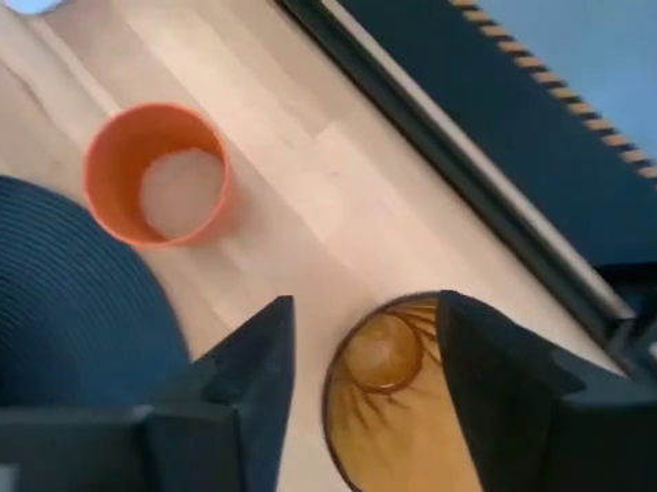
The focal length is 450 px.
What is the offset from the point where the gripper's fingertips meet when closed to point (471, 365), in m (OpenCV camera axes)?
(0.019, 0.004, -0.024)

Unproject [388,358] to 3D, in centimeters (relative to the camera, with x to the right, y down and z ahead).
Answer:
(4.3, 8.2, 32.4)

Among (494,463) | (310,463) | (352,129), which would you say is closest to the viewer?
(494,463)

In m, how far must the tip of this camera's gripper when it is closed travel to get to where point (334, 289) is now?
0.227

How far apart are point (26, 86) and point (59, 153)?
6.2 cm

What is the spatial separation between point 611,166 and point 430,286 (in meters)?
1.057

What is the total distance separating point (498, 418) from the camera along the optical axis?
0.076m

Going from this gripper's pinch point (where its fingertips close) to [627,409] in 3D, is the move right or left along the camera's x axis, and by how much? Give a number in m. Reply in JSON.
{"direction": "right", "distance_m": 0.024}

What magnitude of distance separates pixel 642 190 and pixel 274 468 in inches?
52.89

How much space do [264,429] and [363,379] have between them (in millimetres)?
259

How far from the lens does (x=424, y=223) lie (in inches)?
13.50

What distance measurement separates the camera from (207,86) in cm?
34.9

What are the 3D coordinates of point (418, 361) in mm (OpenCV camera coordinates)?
(65, 84, 326)

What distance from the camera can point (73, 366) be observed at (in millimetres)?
319

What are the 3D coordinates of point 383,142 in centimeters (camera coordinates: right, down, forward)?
(4.3, -8.0, 34.9)

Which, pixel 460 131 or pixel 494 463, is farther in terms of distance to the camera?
pixel 460 131

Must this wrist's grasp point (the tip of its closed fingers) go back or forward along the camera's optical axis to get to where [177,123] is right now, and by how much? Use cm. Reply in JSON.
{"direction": "forward", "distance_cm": 15.5}

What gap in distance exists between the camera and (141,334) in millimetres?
323

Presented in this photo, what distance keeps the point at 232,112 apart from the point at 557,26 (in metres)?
1.209

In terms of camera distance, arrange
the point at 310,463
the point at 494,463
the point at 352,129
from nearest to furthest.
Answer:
the point at 494,463, the point at 310,463, the point at 352,129

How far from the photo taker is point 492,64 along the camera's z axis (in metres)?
1.157

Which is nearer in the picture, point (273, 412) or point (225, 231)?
point (273, 412)

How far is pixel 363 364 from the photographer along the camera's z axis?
0.323 metres

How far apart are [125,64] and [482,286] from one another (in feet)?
1.074

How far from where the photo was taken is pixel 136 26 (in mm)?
353

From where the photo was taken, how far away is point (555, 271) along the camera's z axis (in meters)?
0.330

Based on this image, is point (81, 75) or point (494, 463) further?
point (81, 75)
